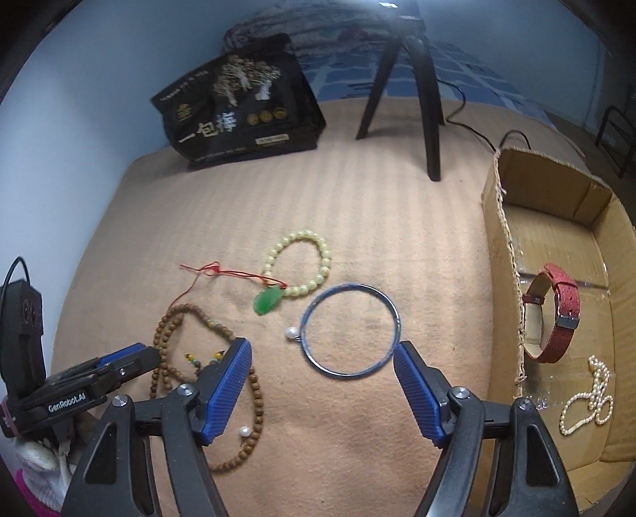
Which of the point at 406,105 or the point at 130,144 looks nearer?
the point at 406,105

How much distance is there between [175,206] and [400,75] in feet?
1.91

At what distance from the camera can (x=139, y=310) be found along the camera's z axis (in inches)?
9.07

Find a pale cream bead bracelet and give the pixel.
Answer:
[302,263]

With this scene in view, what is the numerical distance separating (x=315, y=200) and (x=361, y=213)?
0.171 feet

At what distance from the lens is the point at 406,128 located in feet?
0.91

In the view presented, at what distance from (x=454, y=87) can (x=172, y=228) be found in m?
0.61

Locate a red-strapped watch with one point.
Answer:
[557,314]

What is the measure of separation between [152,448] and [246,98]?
414 millimetres

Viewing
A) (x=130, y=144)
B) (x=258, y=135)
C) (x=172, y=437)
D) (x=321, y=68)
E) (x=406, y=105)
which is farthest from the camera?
(x=321, y=68)

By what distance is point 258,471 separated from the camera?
13.2 cm

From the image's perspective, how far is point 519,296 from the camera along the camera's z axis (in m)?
0.09

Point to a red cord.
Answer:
(212,269)

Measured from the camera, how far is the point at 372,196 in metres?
0.23

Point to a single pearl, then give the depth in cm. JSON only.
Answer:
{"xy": [292, 333], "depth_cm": 17.7}

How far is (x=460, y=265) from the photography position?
0.563ft

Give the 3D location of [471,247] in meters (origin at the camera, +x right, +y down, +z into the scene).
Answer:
(0.127, -0.024, 0.176)

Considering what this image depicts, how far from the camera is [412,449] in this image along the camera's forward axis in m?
0.12

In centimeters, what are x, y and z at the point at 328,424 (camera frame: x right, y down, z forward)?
(0.6, 9.9, 14.1)

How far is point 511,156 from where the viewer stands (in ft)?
0.46

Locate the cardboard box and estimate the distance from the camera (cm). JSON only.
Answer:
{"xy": [513, 278], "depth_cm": 9.9}

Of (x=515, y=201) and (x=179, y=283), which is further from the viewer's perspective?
(x=179, y=283)
